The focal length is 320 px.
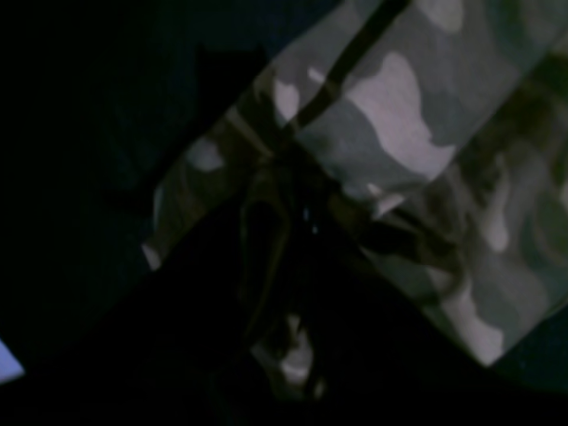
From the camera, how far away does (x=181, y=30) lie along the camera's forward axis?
16.0cm

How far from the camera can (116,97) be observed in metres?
0.18

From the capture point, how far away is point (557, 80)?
0.12 metres

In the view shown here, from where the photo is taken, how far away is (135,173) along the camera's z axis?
191 mm

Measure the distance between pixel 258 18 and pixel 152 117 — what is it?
7.7 centimetres

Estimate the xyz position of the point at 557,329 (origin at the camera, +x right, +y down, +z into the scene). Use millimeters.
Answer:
(139, 60, 166)

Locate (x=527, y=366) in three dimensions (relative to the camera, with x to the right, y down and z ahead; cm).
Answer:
(13.1, 8.3, 17.5)

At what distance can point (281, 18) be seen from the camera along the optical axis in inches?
5.82

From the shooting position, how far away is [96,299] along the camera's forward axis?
0.751 feet

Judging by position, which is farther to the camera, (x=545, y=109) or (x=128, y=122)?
(x=128, y=122)

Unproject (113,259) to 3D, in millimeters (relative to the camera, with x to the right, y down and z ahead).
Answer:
(-116, 32, 214)

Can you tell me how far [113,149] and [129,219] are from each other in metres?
0.04

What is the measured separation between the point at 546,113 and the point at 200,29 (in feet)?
0.50

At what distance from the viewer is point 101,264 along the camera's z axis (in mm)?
218

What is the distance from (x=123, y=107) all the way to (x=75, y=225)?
3.63 inches

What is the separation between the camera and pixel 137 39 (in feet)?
0.55

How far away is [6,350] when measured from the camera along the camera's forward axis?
271 millimetres

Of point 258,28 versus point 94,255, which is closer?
point 258,28

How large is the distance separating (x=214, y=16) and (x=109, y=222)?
0.14m

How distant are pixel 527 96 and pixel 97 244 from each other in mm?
245

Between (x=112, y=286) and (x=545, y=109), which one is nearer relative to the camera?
(x=545, y=109)
